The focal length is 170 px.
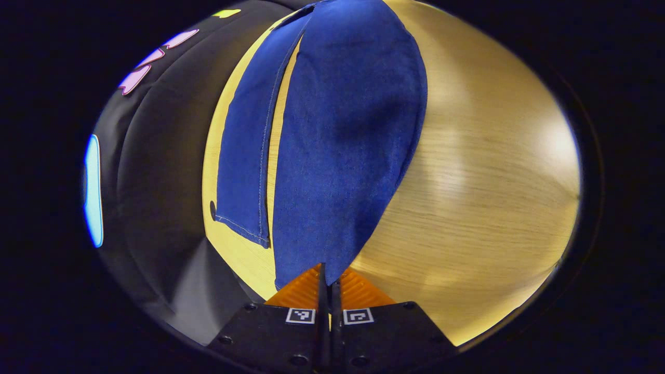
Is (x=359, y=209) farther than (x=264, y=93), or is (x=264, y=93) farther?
(x=264, y=93)

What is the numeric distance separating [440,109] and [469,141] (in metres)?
0.032

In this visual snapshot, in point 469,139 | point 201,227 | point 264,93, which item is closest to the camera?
point 469,139

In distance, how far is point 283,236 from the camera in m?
0.175

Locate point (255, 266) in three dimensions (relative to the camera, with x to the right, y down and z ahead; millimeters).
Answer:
(-137, 160, 246)

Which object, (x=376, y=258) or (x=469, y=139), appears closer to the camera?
(x=469, y=139)

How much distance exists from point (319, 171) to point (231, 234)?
0.934 feet

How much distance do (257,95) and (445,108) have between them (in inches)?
10.44

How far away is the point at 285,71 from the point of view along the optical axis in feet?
0.600

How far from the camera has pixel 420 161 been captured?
9.8 cm

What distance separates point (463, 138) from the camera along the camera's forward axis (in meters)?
0.078

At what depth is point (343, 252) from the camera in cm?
13.2

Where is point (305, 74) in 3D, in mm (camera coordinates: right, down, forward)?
(-30, -148, 145)

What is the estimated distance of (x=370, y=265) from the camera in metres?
0.123

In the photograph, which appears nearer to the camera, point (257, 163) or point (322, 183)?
point (322, 183)

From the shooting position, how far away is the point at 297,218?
16.0cm

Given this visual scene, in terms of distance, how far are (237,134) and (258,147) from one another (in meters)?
0.084

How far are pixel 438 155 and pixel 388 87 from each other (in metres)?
0.070

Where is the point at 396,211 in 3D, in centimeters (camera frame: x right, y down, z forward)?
(4.6, 1.8, 11.0)

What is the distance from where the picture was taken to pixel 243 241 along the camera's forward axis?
26.0 cm

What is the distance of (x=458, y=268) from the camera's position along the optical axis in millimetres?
80

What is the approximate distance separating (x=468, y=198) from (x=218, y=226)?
1.548ft

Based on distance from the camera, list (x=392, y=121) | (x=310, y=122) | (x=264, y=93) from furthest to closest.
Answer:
(x=264, y=93) → (x=310, y=122) → (x=392, y=121)
